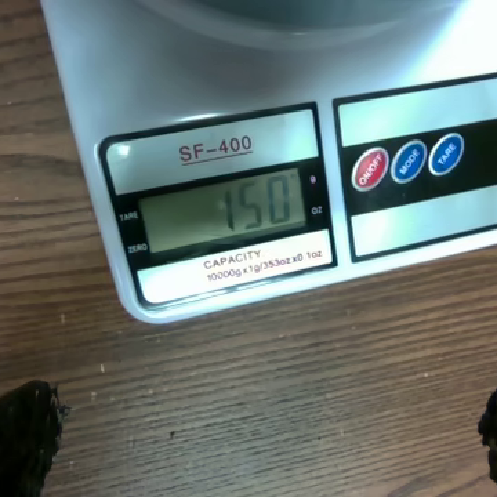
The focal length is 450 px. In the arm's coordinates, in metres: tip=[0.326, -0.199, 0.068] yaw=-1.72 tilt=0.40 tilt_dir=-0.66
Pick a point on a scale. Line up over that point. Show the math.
Scale: at (291, 180)
Spot straight below the gripper: (235, 317)
Offset right in the picture ~ 0.017 m
Offset up in the picture ~ 0.051 m
Picture right, in the arm's axes = (cos(yaw), sin(yaw)) = (cos(-1.72), sin(-1.72)) = (-0.149, -0.989)
Picture up, in the arm's axes = (-sin(yaw), cos(yaw)) = (0.989, -0.149)
Move = offset right * picture right + offset up * picture up = 0.017 * (-0.149, -0.989) + 0.051 * (0.989, -0.149) = (0.048, -0.024) m
Target = tip + move = (0.326, -0.199) + (0.048, -0.024) = (0.374, -0.223) m
Length of the move = sqrt(0.048**2 + (-0.024)**2) = 0.054 m
Lined up to begin with (within 0.02 m)? 0.054 >= 0.02, so no
